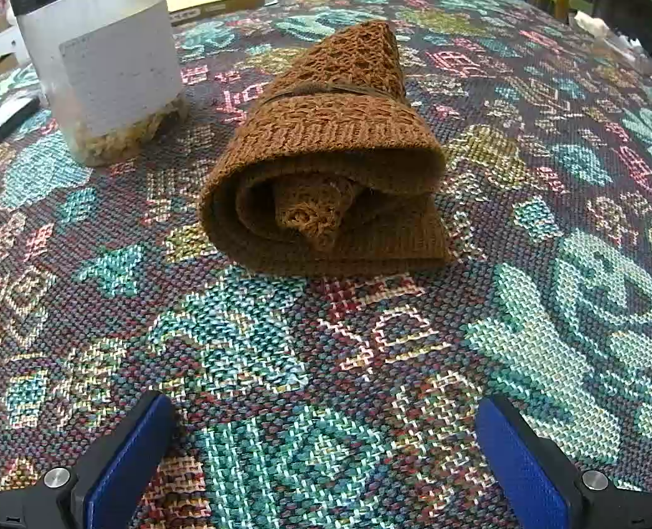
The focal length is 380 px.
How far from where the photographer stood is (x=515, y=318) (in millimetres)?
118

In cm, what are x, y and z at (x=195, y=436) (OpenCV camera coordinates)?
(-3.7, 4.8, 9.6)

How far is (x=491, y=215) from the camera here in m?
0.147

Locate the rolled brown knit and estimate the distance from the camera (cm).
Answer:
(326, 165), 10.5 cm

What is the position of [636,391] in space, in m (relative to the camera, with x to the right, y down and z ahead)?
(0.113, 0.043, 0.099)

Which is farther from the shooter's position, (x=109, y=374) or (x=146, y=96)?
(x=146, y=96)

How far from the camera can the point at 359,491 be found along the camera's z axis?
0.286 ft

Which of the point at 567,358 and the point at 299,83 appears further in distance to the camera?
the point at 299,83

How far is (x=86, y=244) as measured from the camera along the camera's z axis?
0.143 meters

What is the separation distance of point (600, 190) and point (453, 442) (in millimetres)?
164

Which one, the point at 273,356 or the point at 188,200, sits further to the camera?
the point at 188,200

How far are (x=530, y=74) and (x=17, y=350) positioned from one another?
37.4cm

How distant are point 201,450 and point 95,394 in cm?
4.2

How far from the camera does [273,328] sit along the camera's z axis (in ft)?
0.388

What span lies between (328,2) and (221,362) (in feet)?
1.358

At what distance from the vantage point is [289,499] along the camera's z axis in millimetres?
86

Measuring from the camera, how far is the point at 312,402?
0.103 m

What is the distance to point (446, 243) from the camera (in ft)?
0.437
